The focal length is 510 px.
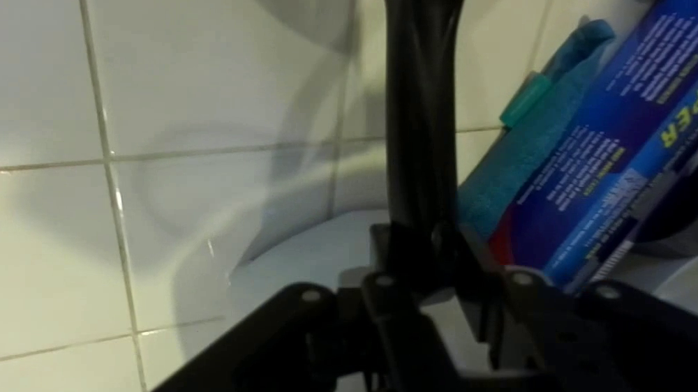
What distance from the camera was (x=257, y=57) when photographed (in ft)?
0.754

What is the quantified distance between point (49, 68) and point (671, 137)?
297mm

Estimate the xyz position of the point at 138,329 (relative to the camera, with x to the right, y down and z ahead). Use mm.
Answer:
(-120, 76, 289)

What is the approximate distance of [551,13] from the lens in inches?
10.98

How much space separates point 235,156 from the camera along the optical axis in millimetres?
252

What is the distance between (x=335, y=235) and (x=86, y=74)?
14.1cm

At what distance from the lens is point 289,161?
26.6 centimetres

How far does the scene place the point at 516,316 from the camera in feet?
0.366

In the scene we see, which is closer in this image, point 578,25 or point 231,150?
point 231,150

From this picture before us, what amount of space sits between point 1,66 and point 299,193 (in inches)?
5.69

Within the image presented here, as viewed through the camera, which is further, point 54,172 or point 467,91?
point 467,91

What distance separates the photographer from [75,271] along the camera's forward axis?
0.830 ft

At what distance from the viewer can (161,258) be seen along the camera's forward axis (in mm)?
268

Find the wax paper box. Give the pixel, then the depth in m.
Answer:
(639,130), 0.277 m

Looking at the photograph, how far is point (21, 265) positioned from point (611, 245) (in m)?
0.310

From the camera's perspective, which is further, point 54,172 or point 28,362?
point 28,362

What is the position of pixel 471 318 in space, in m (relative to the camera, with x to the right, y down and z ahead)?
(0.035, 0.035, 0.148)

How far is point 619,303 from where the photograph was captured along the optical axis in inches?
4.60
